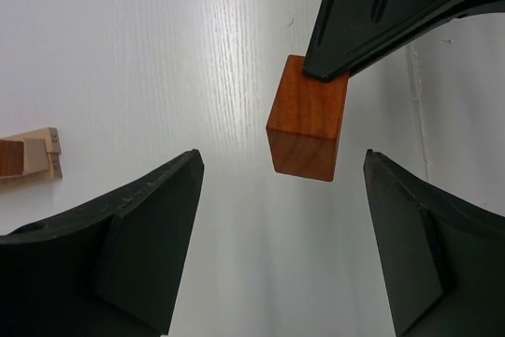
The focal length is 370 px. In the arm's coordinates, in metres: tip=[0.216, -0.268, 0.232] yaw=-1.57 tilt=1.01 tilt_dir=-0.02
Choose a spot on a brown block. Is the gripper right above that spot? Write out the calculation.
Brown block: at (308, 109)
Going straight down, the gripper lands at: (282, 162)
Gap right in the picture ≈ 0.011 m
Gap up in the picture ≈ 0.022 m
Picture right, in the arm's axes = (cos(yaw), sin(yaw)) = (cos(-1.57), sin(-1.57)) = (0.001, -1.000)
Picture up, in the arm's axes = (-sin(yaw), cos(yaw)) = (1.000, 0.001)
Move = gap right × picture right + gap up × picture up = 0.011 × (0.001, -1.000) + 0.022 × (1.000, 0.001) = (0.022, -0.011) m
Target = tip + move = (0.216, -0.268) + (0.022, -0.011) = (0.238, -0.279) m
Distance to move = √(0.022² + (-0.011)²) = 0.025 m
Lined up (within 0.02 m)? 0.025 ≥ 0.02, so no
